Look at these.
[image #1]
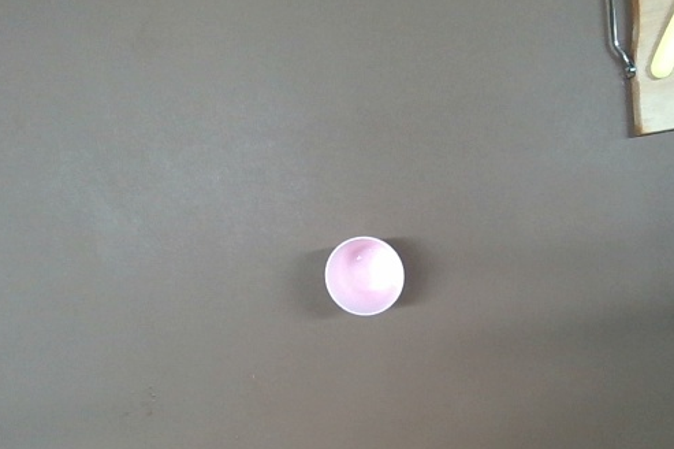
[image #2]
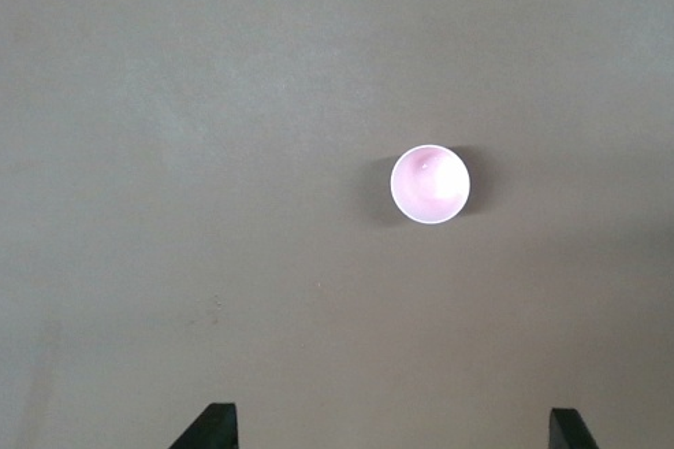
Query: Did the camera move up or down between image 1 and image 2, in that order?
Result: down
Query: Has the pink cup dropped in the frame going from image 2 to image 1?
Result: yes
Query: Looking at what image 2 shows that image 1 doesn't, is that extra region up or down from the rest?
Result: down
